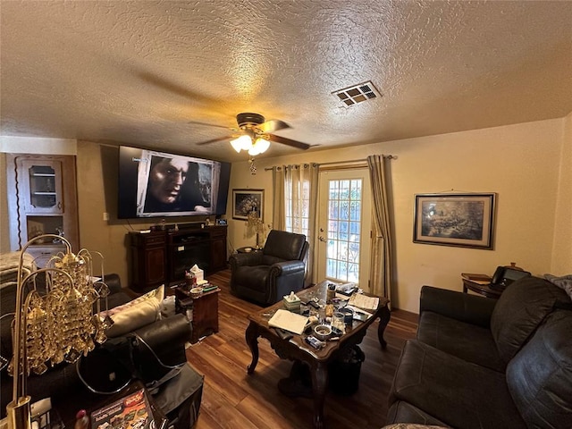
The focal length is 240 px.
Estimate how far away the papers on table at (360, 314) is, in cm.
202.5
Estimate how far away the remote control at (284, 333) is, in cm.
172.6
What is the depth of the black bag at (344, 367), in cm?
184.1
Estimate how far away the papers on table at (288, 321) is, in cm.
186.0
